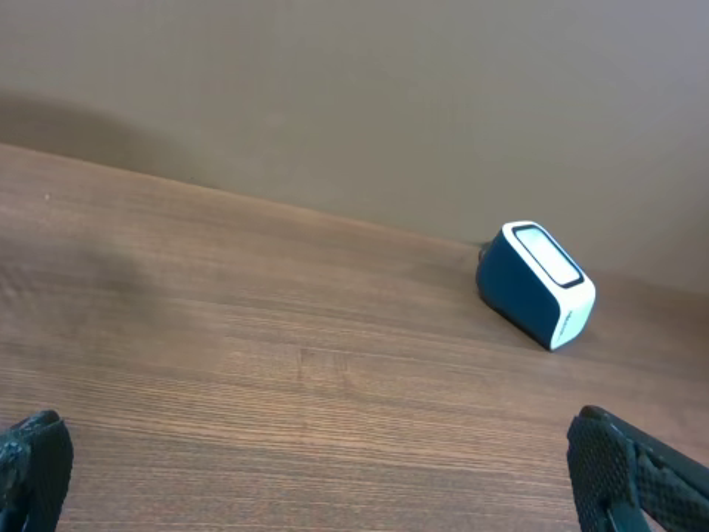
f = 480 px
[request] Would you say the surface at (576,198) is behind the surface at (186,367), depth-wise, from the camera's view? Answer yes or no.
[reply] yes
[request] Compute the norm of the vector from the surface at (186,367) to the surface at (694,436). Answer in cm. Reply in plain English.
[reply] 45.5 centimetres or so.
[request] depth of the surface at (359,359)
Answer in cm. Reply in plain English.
[reply] The surface at (359,359) sits about 39.4 centimetres away.
[request] What distance separates the surface at (290,280) from the camera (cm)? Reply in plain English.
[reply] The surface at (290,280) sits about 46.6 centimetres away.
[request] For this image, determine the depth of the surface at (523,40). Answer in cm. Reply in plain English.
[reply] The depth is 55.9 centimetres.
[request] What's the distance to the surface at (694,436) from the camera position (cm)? Reply in plain English.
[reply] Looks like 45.6 centimetres.
[request] how far away is the surface at (245,319) from the camera in this shot
Answer in cm. Reply in plain English.
[reply] About 39.2 centimetres from the camera.
